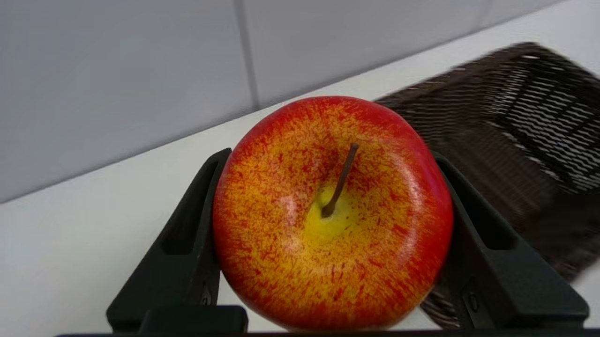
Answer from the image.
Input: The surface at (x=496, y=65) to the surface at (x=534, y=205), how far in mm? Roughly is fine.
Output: Approx. 164mm.
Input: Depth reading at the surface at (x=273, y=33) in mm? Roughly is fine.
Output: Approx. 361mm.
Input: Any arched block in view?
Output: No.
